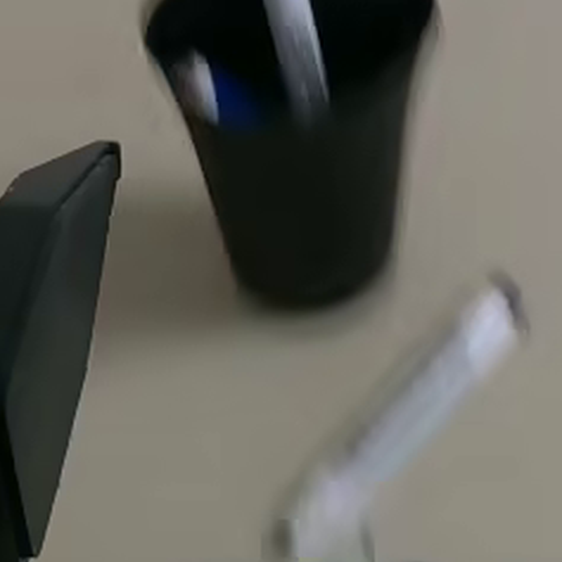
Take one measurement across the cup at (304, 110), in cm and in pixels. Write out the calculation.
Physical span ≈ 6.8 cm
Edge pixels: (194, 154), (417, 67)
Span in pixels = √((417 - 194)² + (154 - 67)²) = 239 px
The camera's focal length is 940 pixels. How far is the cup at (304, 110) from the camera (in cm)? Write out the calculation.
Depth = focal length × physical span / span in pixels = 940 × 6.8 / 239 = 26.7 cm
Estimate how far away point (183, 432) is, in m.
0.318
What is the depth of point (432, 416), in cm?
31.7
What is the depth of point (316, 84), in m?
0.291
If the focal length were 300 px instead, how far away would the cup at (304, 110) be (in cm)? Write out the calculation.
Depth = focal length × physical span / span in pixels = 300 × 6.8 / 239 = 8.5 cm
